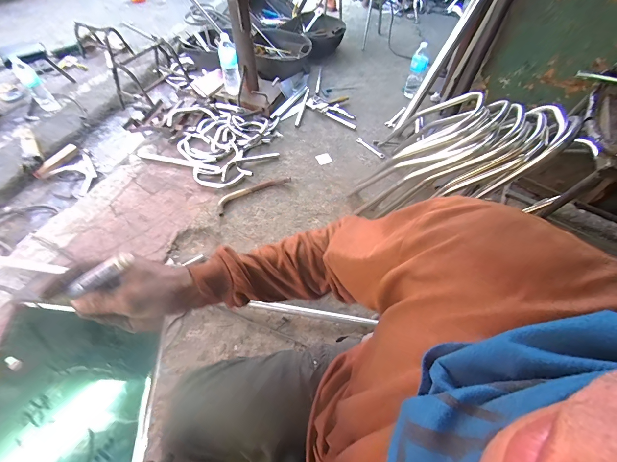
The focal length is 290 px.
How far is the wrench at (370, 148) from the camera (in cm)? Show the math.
Edges: (357, 138), (385, 157)
True size across the view ≈ 15.9 cm
Size in the image = √((385 - 357)² + (157 - 138)²) = 34 px
Depth = focal length × true size / size in the image = 290 × 15.9 / 34 = 135.6 cm
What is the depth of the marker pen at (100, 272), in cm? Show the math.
Edges: (67, 296), (133, 255)
True size across the view ≈ 8.0 cm
Size in the image = √((133 - 67)² + (296 - 255)²) = 78 px
Depth = focal length × true size / size in the image = 290 × 8.0 / 78 = 29.7 cm
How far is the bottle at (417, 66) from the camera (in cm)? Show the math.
Edges: (426, 41), (410, 99)
True size across the view ≈ 31.9 cm
Size in the image = √((426 - 410)² + (99 - 41)²) = 60 px
Depth = focal length × true size / size in the image = 290 × 31.9 / 60 = 154.2 cm
